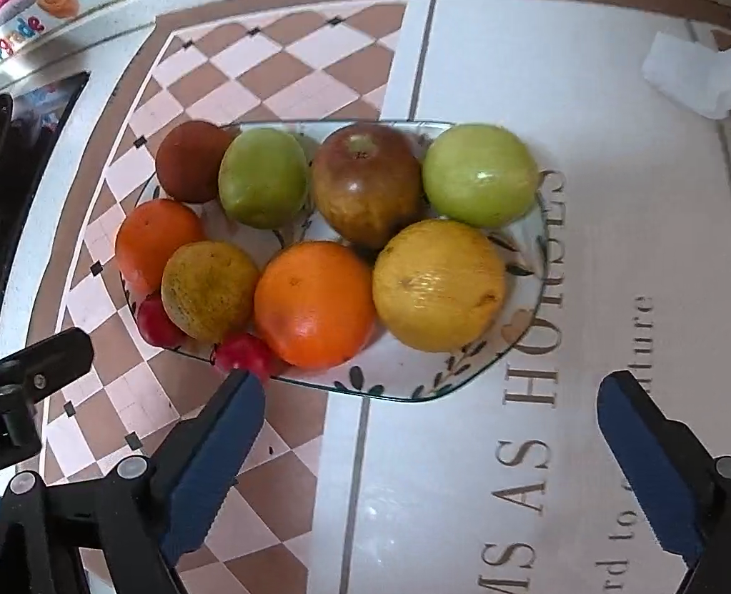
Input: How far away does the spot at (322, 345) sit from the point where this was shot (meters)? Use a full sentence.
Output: Measured from the camera, the spot at (322, 345) is 0.207 meters away.
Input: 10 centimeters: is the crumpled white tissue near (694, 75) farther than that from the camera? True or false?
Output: True.
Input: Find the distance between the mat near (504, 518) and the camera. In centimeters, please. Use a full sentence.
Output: Relative to the camera, the mat near (504, 518) sits at a depth of 20.7 centimeters.
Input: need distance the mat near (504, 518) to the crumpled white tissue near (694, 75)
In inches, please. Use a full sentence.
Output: The estimated distance from the crumpled white tissue near (694, 75) to the mat near (504, 518) is 12.7 inches.
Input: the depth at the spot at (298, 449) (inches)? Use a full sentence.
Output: The range from the camera to the spot at (298, 449) is 9.7 inches.
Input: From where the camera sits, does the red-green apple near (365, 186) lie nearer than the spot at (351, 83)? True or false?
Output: True.
